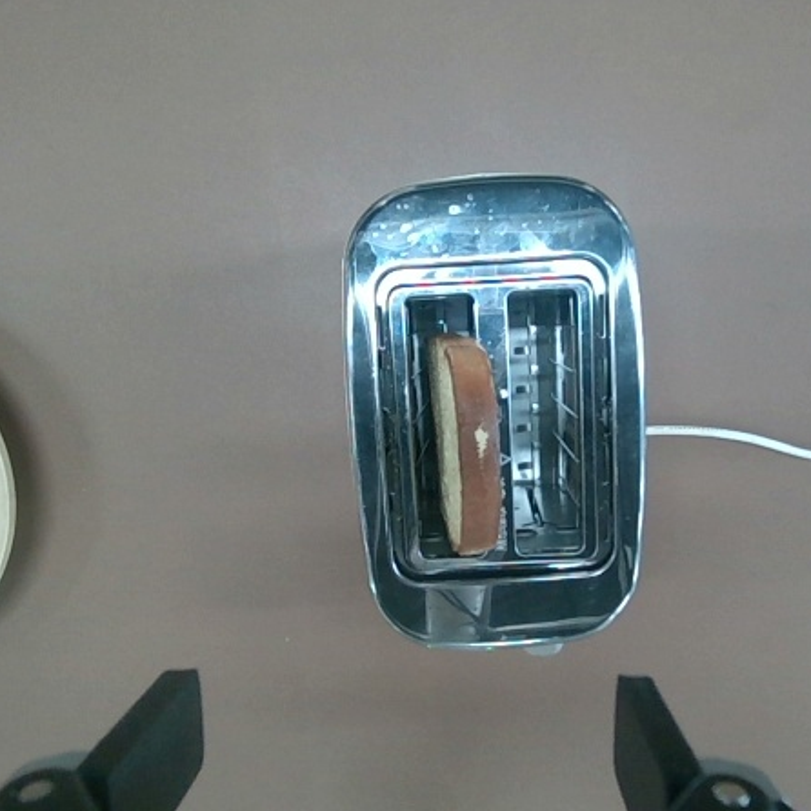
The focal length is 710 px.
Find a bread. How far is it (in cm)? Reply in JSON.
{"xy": [464, 397], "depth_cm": 31.3}
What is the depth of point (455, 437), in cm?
31.7
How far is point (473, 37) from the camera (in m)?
0.506
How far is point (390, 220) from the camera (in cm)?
35.1
